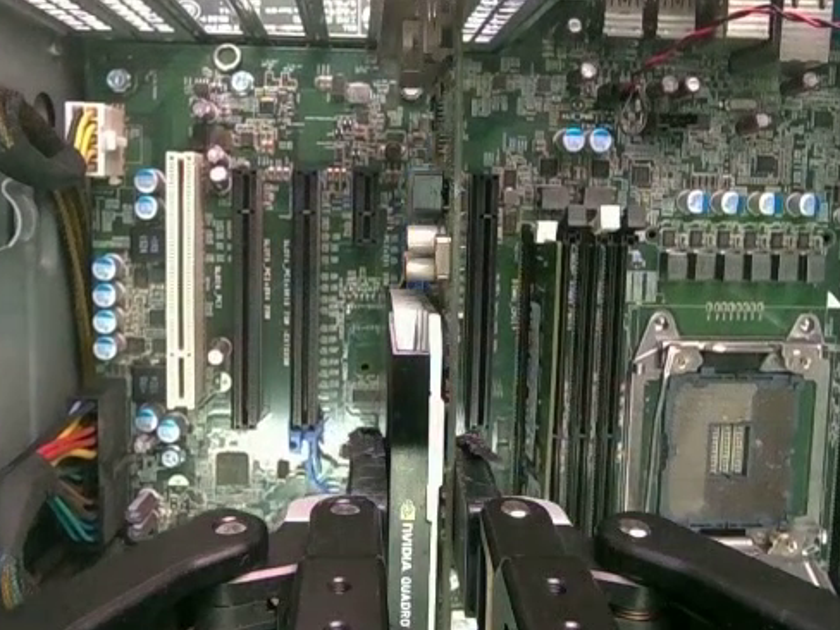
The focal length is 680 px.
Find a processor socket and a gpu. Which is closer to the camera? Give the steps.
Processor socket: pixel (730, 443), depth ≈ 25.0 cm
Gpu: pixel (413, 395), depth ≈ 13.1 cm
Comparison: 13.1 < 25.0
Closer to the camera: gpu
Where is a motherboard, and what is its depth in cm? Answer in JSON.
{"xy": [267, 119], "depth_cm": 23.5}
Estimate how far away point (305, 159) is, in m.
0.236
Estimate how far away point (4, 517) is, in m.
0.175
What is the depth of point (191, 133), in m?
0.234
